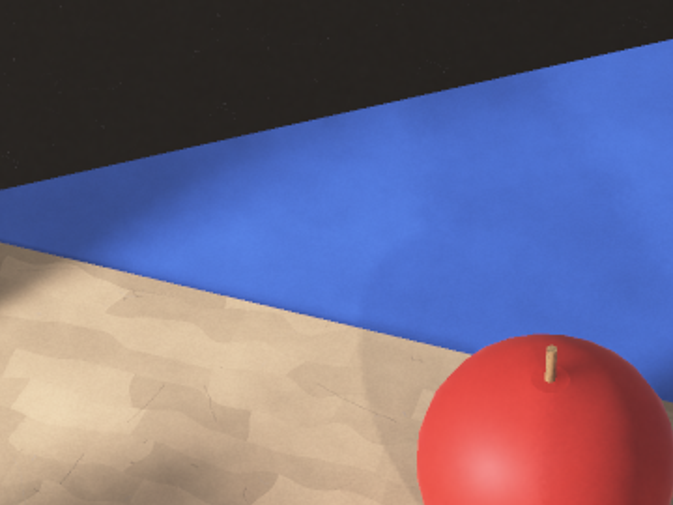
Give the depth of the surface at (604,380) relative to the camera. 44.5 cm.
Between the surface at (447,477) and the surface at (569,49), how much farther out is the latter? 167.4 cm.
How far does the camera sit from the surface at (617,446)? 43.6 cm.
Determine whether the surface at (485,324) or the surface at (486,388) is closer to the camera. The surface at (486,388).
